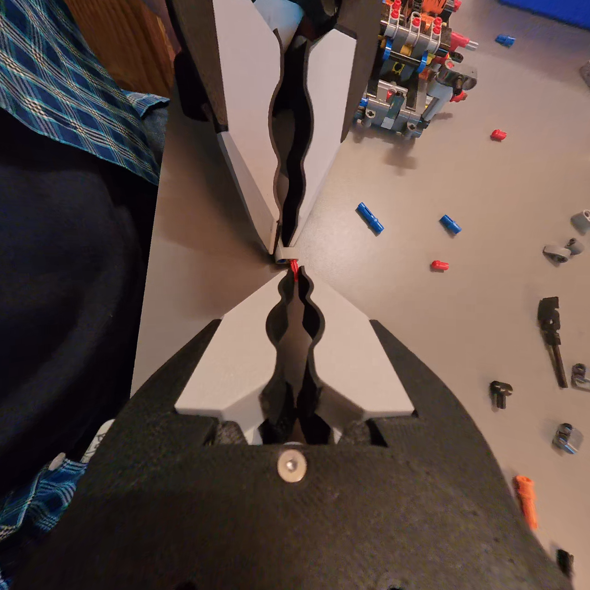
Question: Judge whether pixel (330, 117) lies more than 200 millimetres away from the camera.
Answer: No

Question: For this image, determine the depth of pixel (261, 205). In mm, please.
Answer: 126

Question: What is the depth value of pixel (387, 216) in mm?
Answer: 176

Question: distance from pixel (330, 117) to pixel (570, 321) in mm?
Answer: 211

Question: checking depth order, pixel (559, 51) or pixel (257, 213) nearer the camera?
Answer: pixel (257, 213)

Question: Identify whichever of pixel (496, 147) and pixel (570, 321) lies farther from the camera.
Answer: pixel (496, 147)

